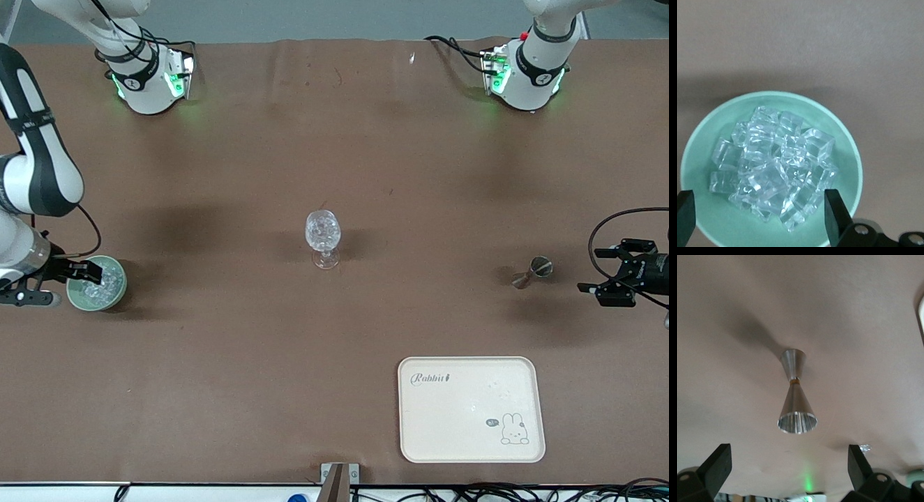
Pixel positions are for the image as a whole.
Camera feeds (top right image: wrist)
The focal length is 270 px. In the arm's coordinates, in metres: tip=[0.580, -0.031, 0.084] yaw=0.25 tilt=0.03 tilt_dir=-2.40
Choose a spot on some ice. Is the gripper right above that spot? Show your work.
Ice: pixel (774, 169)
Where the gripper would land: (766, 156)
Error right in the image ≈ 0.007 m
Error up in the image ≈ -0.012 m
Image right, in the arm's axes = (cos(yaw), sin(yaw)) = (cos(0.25), sin(0.25)) = (0.969, 0.247)
Image up, in the arm's axes = (-sin(yaw), cos(yaw)) = (-0.247, 0.969)
Move = error right · image right + error up · image up = 0.007 · (0.969, 0.247) + (-0.012) · (-0.247, 0.969) = (0.010, -0.010) m
Goal = tip + move = (0.580, -0.031) + (0.010, -0.010) = (0.590, -0.041) m
Length of the move = √(0.010² + (-0.010)²) = 0.014 m
Lined up (within 0.02 m)? 0.014 < 0.02, so yes
